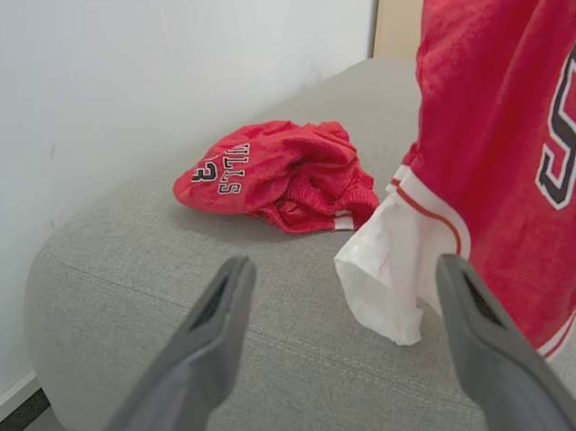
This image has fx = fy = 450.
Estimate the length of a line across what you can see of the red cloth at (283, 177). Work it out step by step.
Actual size ≈ 18.5 cm
Opposite edges: (179, 177), (371, 177)
Size in the image = 371 - 179 = 192 px
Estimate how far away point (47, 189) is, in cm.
57.1
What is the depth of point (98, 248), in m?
0.422
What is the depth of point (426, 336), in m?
0.344
